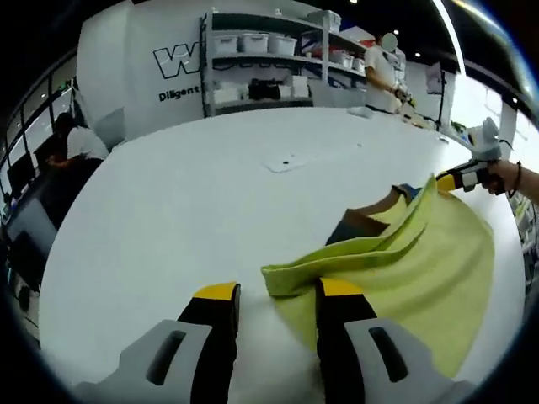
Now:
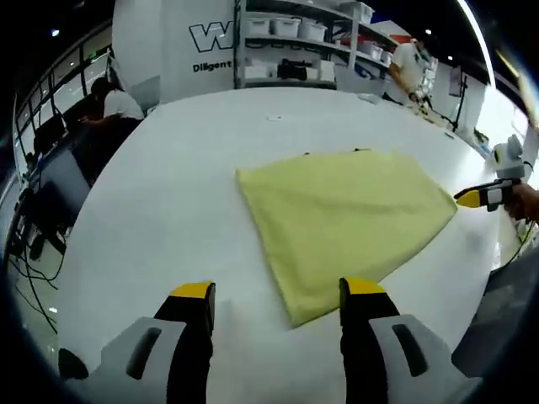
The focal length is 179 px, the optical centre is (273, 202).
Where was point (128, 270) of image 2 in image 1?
out of view
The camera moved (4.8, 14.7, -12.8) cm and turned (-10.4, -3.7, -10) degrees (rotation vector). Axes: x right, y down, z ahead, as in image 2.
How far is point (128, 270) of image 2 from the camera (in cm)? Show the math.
Match in image 1: out of view, so can't triangulate
Depth by eye ≈ 11.4 cm
